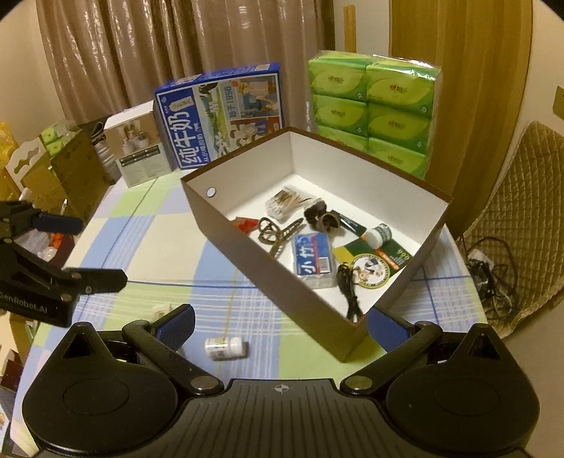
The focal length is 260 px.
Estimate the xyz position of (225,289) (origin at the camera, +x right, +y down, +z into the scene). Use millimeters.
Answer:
(-84, 70, 395)

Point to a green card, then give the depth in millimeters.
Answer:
(398, 253), 400 millimeters

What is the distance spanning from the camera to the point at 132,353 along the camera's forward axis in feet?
0.246

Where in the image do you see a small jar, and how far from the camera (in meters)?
(377, 234), 0.394 meters

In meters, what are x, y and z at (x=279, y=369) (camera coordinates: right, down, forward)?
(-0.001, 0.157, 0.303)

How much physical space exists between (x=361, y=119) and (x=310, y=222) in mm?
257

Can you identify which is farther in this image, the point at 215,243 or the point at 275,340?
the point at 215,243

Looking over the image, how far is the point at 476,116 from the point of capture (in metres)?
0.562

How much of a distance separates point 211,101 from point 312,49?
97.8cm

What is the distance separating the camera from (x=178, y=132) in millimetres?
556

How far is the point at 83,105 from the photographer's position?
1.286 meters

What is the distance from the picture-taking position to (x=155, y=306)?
349 millimetres

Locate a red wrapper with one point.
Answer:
[244, 223]

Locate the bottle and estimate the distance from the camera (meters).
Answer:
[224, 347], 0.303 meters

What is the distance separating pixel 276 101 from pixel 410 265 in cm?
43.4

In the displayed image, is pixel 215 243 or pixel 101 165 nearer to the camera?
pixel 215 243

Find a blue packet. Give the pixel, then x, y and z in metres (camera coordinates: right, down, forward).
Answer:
(313, 259), at (0.047, 0.022, 0.374)

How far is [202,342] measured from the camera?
1.101ft

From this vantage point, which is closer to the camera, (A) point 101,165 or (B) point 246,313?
(B) point 246,313

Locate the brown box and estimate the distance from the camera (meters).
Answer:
(282, 282), 0.286 meters

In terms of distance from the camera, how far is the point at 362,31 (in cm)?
63.0

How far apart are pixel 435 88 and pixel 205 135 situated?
0.502m

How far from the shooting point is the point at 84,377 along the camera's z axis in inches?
1.84
